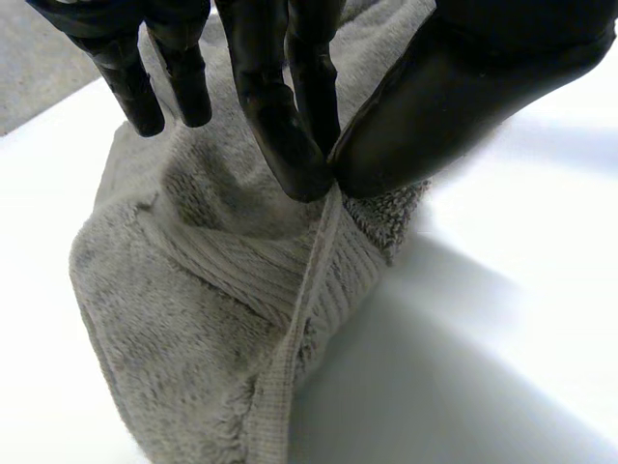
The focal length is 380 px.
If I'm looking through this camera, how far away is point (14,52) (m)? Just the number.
0.597
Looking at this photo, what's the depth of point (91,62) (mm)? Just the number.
658
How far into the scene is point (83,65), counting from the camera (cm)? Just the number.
65.4
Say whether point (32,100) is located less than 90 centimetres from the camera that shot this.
Yes.
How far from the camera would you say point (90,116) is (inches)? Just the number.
21.4
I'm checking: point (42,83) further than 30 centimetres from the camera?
Yes.
